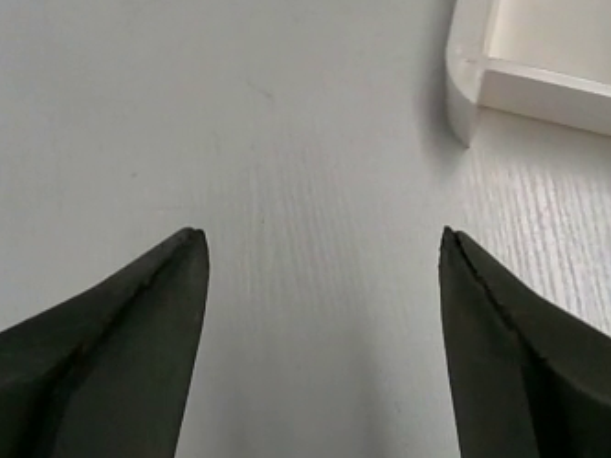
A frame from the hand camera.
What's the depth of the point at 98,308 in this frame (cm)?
Looks like 10.3 centimetres.

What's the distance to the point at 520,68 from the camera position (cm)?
26.8 centimetres.

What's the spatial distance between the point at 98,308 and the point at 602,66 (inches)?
Around 11.8 inches, point to point.

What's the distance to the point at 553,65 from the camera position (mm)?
That's 338 millimetres.

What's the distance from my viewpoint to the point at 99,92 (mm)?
About 381 millimetres from the camera.

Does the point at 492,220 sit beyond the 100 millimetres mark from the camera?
yes

